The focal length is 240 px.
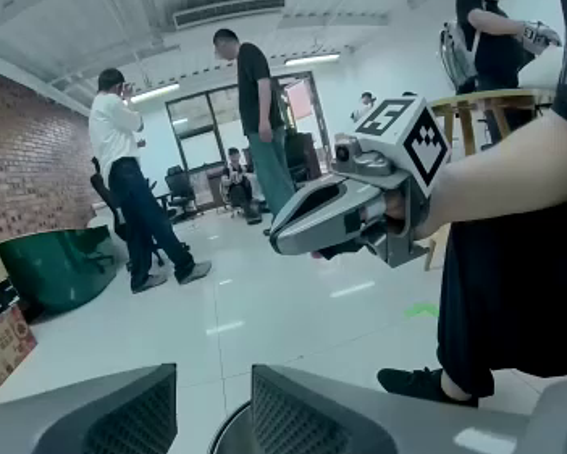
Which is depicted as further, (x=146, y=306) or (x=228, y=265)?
(x=228, y=265)

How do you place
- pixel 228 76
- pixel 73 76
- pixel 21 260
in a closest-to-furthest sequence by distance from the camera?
pixel 21 260, pixel 73 76, pixel 228 76

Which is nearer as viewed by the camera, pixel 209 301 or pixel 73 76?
pixel 209 301

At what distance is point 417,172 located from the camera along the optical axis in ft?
0.709

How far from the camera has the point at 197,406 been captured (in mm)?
603

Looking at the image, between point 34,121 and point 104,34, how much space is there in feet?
4.574

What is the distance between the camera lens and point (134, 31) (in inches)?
91.02

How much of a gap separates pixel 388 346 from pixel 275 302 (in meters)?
0.558

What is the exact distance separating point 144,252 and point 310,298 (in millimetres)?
1228

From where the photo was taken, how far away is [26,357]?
0.762 m

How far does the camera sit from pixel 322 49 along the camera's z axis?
4.689 m

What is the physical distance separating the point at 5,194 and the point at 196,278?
1891 mm

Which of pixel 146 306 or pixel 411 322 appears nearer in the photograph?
pixel 411 322

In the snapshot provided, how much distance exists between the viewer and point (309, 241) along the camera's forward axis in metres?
0.217

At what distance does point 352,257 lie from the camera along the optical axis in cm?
154.1

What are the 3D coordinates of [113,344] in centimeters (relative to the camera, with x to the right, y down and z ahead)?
(-81.2, 59.0, 91.9)

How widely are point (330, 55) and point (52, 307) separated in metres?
6.181

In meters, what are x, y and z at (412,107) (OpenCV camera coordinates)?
(0.124, -0.110, 0.219)

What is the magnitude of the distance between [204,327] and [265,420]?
3.500ft

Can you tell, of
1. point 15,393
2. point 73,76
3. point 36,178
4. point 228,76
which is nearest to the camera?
point 15,393

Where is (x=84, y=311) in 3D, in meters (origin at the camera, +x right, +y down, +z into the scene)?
(-1.406, 0.606, 1.303)

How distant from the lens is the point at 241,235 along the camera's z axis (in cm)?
258.9

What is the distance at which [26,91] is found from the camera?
163.3 cm
